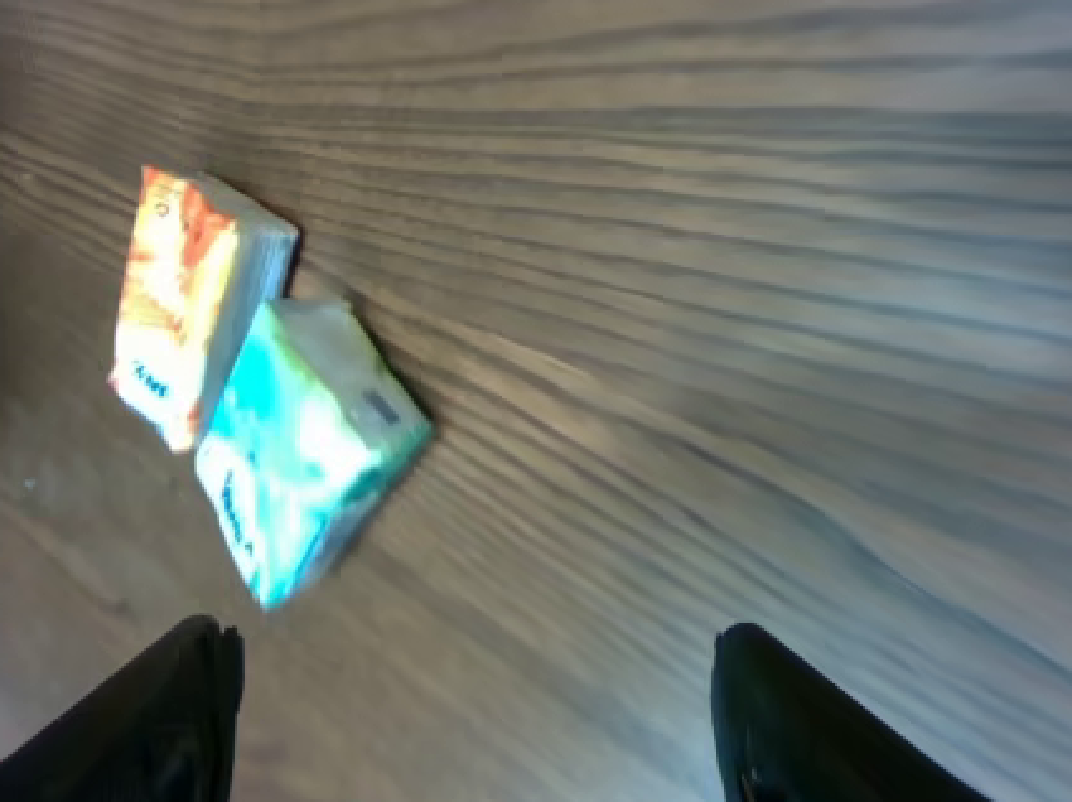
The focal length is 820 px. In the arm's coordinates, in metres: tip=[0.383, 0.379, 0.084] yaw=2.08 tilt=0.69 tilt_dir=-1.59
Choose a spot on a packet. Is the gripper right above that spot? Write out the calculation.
Packet: at (319, 427)
Spot straight below the gripper: (756, 492)
Error right in the image ≈ -0.095 m
Error up in the image ≈ 0.008 m
Image right, in the arm's axes = (cos(yaw), sin(yaw)) = (cos(2.08), sin(2.08)) = (-0.487, 0.873)
Image up, in the arm's axes = (-sin(yaw), cos(yaw)) = (-0.873, -0.487)
Move = error right × image right + error up × image up = -0.095 × (-0.487, 0.873) + 0.008 × (-0.873, -0.487) = (0.039, -0.087) m
Goal = tip + move = (0.383, 0.379) + (0.039, -0.087) = (0.422, 0.292) m
Distance to move = √(0.039² + (-0.087)²) = 0.095 m
Lined up (within 0.02 m)? 0.095 ≥ 0.02, so no
